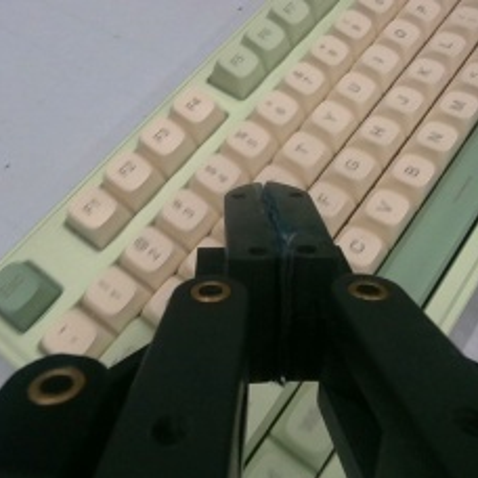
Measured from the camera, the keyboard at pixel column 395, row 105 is 17.8 cm away.
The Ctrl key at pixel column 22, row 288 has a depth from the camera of 15.0 cm.
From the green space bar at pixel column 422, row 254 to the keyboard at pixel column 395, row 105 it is 6.4 cm.
